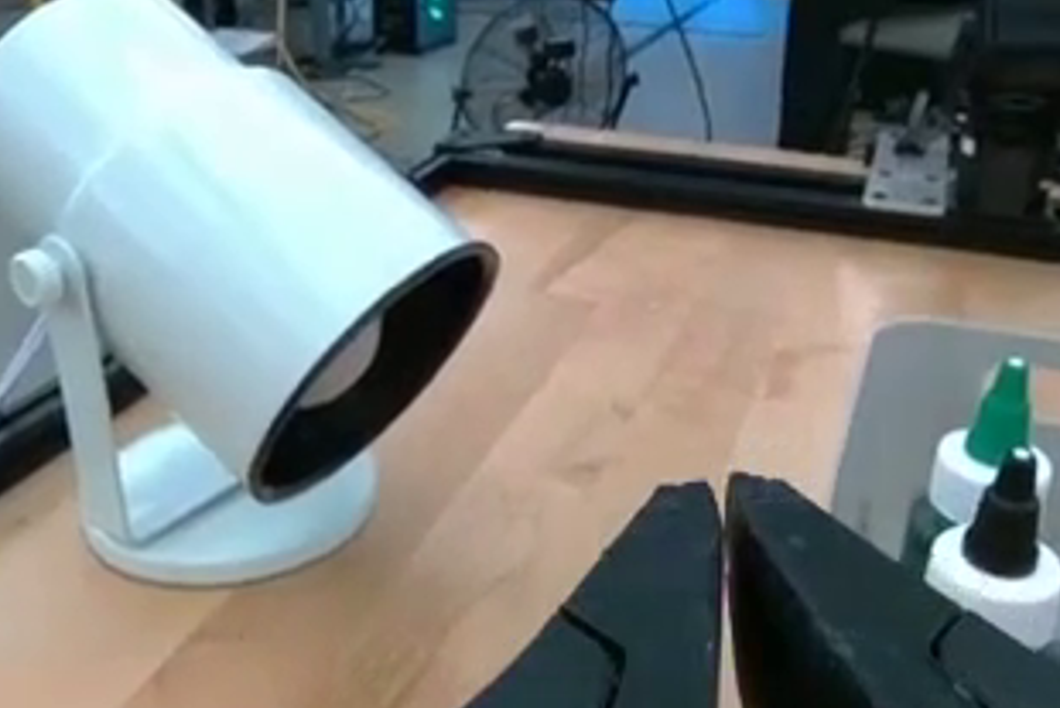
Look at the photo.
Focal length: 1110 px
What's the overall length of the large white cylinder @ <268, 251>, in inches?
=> Roughly 6.8in.
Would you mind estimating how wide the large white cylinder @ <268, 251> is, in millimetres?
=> About 96mm, judging by the image.
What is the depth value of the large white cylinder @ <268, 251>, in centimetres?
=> The depth is 32.2cm.
